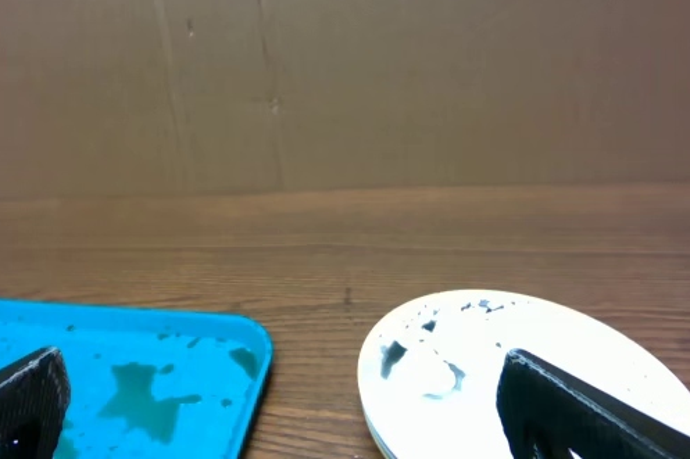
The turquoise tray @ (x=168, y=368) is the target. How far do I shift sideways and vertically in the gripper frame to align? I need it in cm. left by 8.9, then down by 19.1
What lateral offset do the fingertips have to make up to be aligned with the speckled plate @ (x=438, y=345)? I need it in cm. right by 11.3
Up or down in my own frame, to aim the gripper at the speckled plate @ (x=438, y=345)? down
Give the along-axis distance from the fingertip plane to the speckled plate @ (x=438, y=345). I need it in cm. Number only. 18.3
